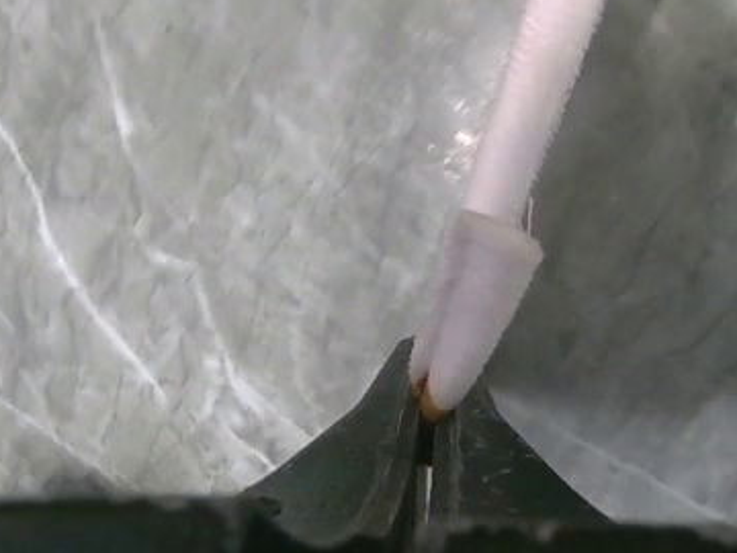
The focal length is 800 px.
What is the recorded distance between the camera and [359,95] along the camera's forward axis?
13.8 cm

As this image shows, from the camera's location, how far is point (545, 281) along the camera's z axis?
0.452ft

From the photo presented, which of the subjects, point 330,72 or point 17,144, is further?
point 17,144

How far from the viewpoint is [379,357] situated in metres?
0.16

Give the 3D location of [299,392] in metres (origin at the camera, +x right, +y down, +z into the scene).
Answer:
(-0.014, 0.024, 0.171)

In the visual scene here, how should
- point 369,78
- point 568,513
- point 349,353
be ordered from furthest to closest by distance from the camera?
point 349,353
point 369,78
point 568,513

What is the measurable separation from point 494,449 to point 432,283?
5.8 centimetres

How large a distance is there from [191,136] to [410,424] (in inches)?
3.16

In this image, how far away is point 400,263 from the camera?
0.487ft

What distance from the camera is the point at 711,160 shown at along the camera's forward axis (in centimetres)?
11.8

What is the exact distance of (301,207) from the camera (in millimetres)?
152

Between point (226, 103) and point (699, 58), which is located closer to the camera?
point (699, 58)

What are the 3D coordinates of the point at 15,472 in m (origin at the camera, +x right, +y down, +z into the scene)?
(-0.091, 0.051, 0.222)

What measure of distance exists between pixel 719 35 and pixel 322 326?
0.09 meters

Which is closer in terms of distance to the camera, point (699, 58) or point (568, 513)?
point (568, 513)

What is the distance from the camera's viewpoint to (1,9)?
0.16m

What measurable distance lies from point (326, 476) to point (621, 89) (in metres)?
0.07

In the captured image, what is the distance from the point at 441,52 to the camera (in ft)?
0.42

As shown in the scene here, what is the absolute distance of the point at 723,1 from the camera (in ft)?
0.36

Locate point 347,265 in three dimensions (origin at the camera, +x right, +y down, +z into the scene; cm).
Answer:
(-0.4, -0.2, 15.4)

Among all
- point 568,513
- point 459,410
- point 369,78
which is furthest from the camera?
point 369,78

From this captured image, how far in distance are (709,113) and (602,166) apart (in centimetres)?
1.8

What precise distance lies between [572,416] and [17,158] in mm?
125
